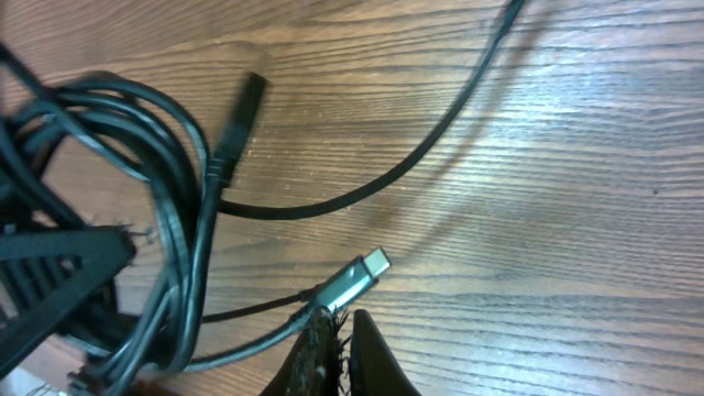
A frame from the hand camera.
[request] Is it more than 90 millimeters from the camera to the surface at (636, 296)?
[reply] yes
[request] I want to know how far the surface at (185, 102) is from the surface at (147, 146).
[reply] 212 millimeters or so.
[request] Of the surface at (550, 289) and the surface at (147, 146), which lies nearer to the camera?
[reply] The surface at (147, 146) is nearer.
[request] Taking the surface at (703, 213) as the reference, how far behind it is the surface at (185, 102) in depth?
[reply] My estimate is 150 millimeters.
